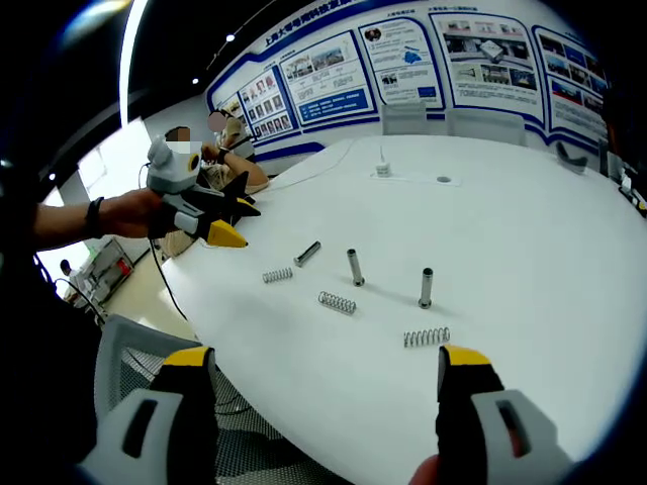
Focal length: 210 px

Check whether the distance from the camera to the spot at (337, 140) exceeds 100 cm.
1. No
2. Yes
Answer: 2
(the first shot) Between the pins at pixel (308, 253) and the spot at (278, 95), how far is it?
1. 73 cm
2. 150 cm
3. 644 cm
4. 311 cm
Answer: 4
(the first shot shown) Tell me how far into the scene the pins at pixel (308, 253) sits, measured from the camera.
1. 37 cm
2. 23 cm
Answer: 1
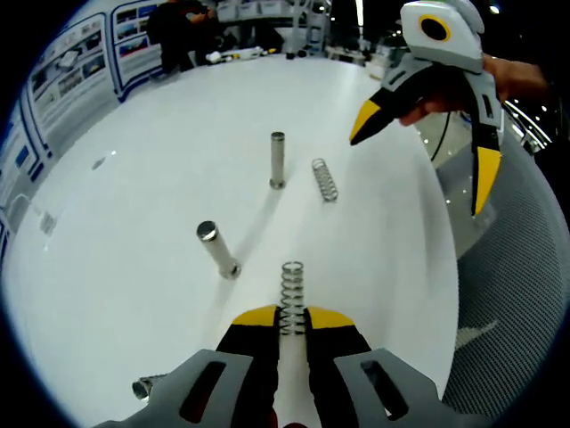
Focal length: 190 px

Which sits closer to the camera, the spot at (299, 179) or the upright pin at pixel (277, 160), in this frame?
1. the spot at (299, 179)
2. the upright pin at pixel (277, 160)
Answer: 2
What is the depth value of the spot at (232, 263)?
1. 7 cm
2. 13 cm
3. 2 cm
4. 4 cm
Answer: 2
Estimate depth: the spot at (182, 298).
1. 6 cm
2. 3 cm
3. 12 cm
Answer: 3
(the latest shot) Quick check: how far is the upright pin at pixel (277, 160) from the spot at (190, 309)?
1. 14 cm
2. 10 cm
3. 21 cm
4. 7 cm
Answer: 1
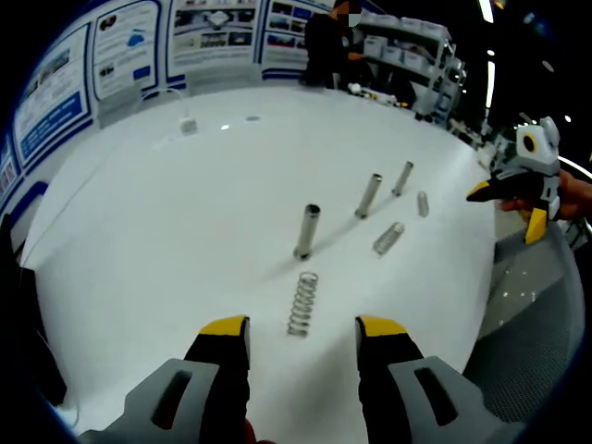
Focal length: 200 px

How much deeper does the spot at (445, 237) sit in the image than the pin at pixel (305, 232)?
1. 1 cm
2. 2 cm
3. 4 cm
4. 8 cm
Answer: 4
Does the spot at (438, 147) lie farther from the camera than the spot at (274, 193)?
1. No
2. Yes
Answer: 2
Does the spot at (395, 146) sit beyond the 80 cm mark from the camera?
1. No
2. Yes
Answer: 1
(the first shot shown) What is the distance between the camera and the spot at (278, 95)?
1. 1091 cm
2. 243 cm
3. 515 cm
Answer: 2
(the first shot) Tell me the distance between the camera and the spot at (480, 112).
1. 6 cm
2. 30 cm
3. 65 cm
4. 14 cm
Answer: 3
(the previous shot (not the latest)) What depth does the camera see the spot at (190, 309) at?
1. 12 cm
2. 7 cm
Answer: 1
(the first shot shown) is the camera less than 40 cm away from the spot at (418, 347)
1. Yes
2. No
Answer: 1
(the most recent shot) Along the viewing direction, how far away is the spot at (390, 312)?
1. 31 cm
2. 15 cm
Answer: 2
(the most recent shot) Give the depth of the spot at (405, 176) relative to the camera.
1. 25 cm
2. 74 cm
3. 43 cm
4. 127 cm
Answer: 1
